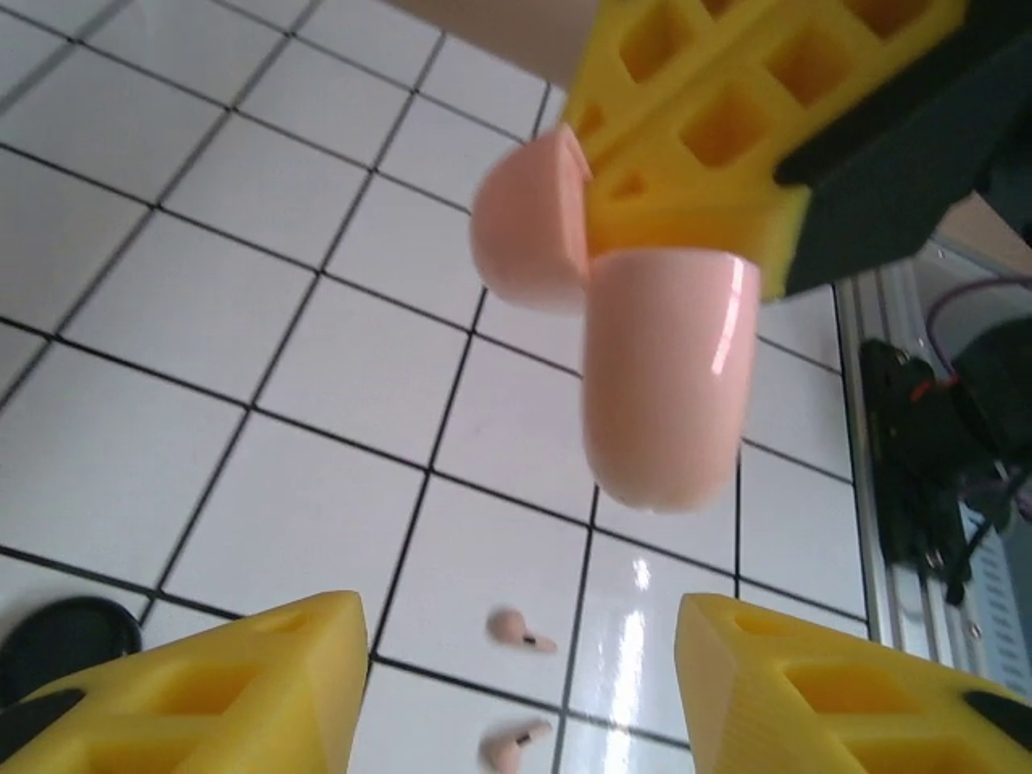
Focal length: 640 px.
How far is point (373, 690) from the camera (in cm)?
29.2
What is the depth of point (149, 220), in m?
0.365
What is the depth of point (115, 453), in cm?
30.1
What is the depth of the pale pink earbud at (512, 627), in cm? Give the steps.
Actual span ≈ 3.7 cm
Endpoints: (489, 620), (555, 641)
Span in the image = √((555 - 489)² + (641 - 620)²) = 69 px
Depth = focal length × actual span / span in the image = 640 × 3.7 / 69 = 34.3 cm
